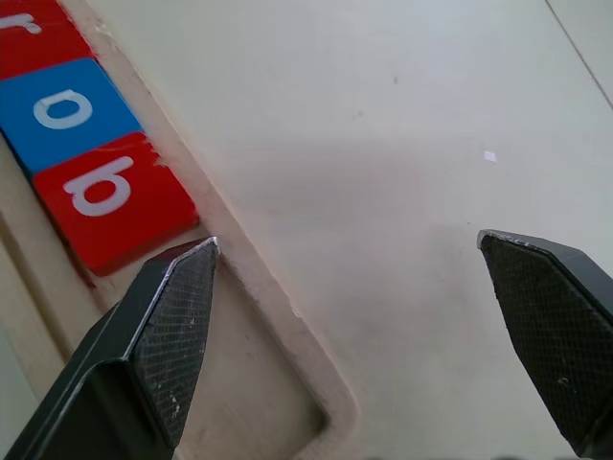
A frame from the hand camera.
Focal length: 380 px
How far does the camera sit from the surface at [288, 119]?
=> 134 mm
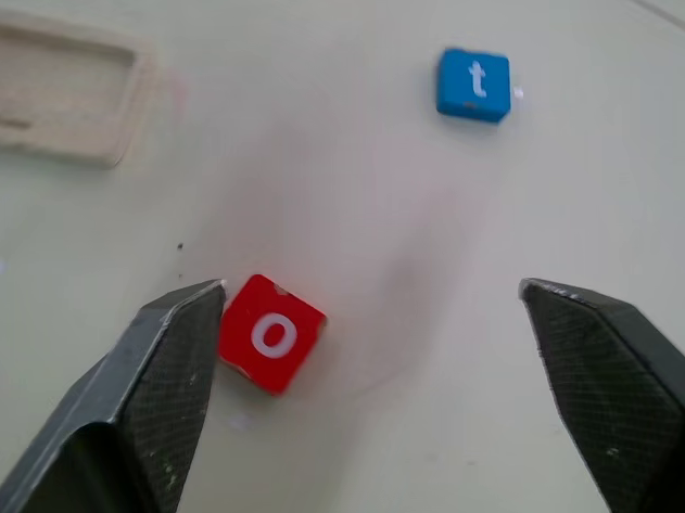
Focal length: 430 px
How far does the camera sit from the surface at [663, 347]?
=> 66 mm
